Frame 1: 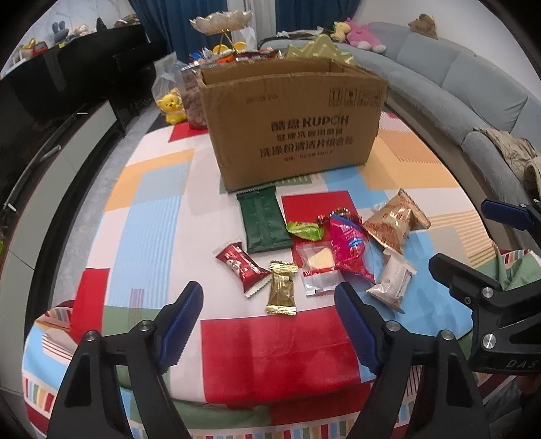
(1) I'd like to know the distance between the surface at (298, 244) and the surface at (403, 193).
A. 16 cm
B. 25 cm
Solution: A. 16 cm
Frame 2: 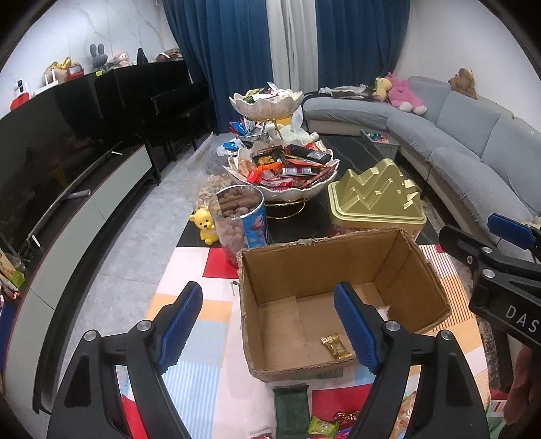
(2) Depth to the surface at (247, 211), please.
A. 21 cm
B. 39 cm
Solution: B. 39 cm
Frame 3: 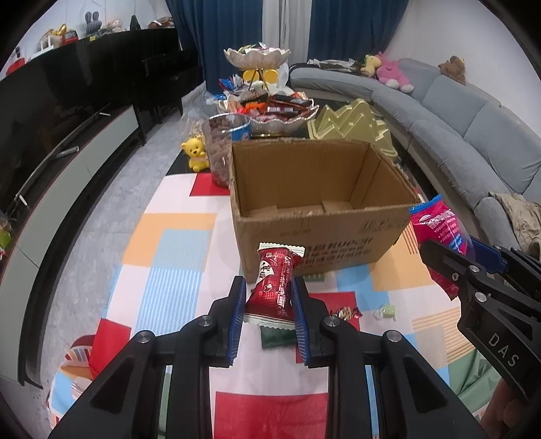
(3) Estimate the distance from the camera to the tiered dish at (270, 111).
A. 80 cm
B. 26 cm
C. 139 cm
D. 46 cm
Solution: D. 46 cm
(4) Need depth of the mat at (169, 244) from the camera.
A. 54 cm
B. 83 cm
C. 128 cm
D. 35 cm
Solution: D. 35 cm
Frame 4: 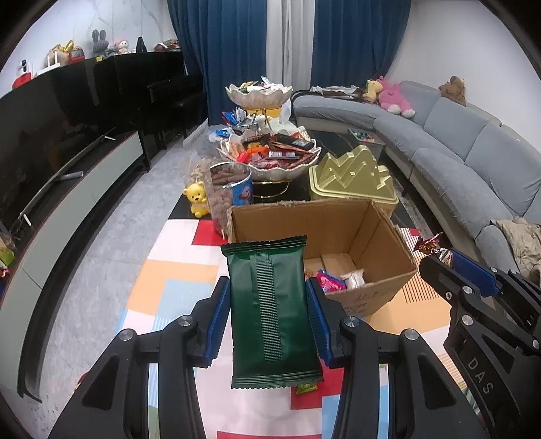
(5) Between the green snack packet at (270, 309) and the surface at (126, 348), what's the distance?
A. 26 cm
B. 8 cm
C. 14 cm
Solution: B. 8 cm
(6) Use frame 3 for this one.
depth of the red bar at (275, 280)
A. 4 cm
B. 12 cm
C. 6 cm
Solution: B. 12 cm
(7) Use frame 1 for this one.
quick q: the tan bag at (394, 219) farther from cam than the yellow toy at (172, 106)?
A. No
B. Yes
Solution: A. No
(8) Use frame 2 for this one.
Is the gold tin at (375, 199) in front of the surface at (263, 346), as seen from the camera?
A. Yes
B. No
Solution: B. No
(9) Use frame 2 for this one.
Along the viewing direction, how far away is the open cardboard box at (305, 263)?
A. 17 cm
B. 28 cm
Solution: B. 28 cm
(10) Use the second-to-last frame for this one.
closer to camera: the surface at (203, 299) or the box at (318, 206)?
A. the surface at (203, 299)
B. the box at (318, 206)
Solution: A. the surface at (203, 299)
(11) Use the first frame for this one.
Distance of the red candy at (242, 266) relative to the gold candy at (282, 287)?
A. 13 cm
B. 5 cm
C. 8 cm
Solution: B. 5 cm
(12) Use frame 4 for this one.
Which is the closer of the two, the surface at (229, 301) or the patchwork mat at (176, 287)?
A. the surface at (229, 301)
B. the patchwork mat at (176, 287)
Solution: A. the surface at (229, 301)
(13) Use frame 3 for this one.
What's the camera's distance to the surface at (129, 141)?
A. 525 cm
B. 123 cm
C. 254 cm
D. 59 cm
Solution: B. 123 cm
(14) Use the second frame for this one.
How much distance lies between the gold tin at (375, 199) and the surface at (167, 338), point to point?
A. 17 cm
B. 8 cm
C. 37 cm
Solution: C. 37 cm
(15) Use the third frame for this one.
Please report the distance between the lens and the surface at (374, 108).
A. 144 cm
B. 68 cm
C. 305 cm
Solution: A. 144 cm
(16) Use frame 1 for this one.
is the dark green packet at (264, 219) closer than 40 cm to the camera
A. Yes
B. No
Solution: A. Yes
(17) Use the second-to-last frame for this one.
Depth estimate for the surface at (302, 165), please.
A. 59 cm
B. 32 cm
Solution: B. 32 cm
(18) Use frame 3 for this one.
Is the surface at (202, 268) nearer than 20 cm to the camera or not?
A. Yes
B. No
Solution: B. No
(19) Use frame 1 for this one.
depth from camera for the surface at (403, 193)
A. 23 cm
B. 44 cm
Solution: A. 23 cm
